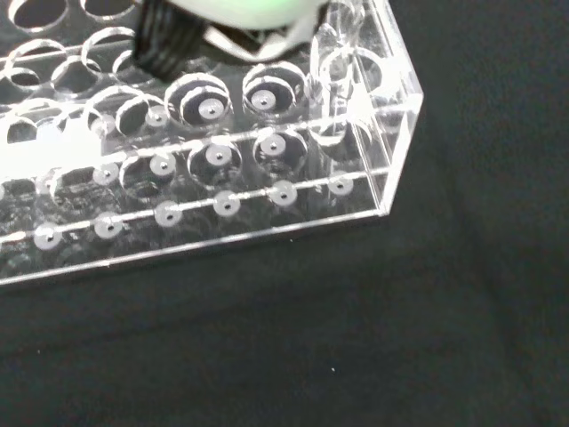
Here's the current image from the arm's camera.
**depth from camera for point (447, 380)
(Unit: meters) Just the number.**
0.196

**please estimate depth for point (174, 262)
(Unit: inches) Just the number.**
8.6

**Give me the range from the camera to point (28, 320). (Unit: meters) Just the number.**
0.208

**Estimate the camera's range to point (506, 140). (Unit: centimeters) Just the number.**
24.2

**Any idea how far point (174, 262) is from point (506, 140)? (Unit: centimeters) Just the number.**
15.3

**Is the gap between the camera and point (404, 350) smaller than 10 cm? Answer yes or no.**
no

